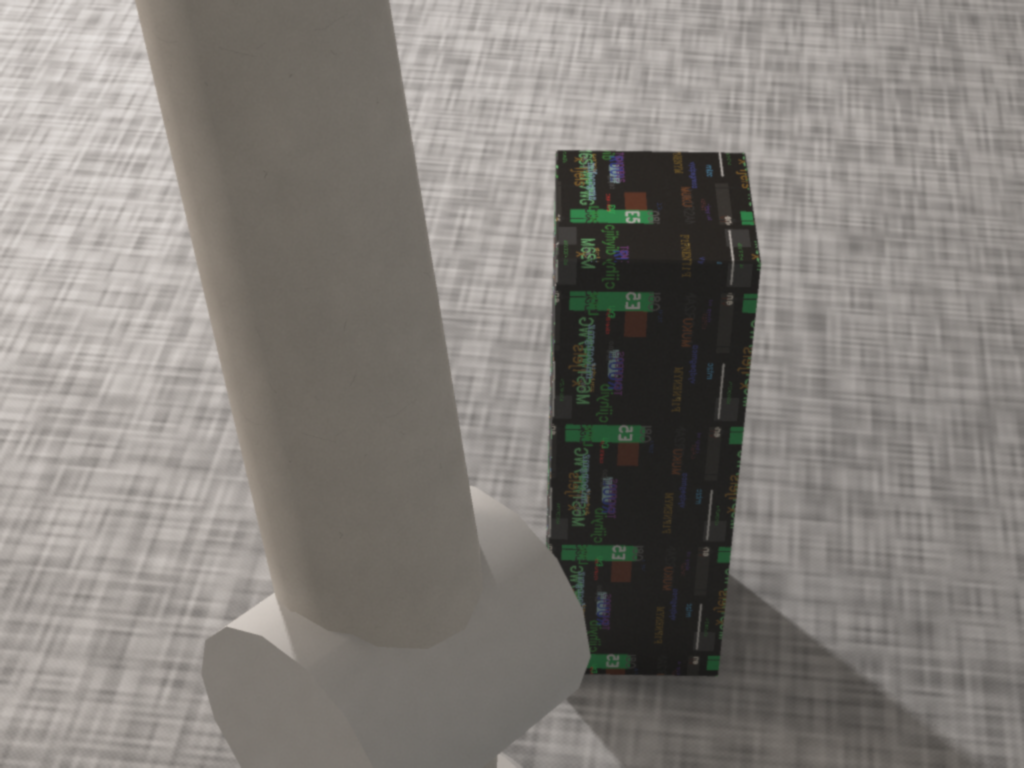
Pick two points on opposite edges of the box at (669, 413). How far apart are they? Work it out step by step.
True span ~ 7.3 cm
Edges: (549, 410), (744, 415)
Span in the image = sqrt((744 - 549)**2 + (415 - 410)**2) = 195 px
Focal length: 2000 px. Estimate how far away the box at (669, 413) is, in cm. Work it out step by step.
Depth = focal length * true span / span in the image = 2000 * 7.3 / 195 = 74.9 cm
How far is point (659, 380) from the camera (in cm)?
73.5
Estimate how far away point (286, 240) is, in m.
0.544
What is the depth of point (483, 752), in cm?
64.7
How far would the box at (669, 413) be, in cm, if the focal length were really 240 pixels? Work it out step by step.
Depth = focal length * true span / span in the image = 240 * 7.3 / 195 = 9.0 cm
